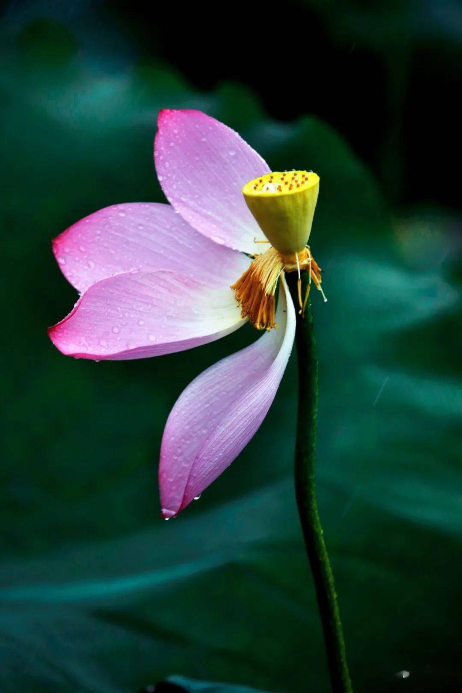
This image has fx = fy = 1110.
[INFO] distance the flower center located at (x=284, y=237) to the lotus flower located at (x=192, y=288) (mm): 57
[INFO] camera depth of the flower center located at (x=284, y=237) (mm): 455
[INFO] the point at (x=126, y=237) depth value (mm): 506
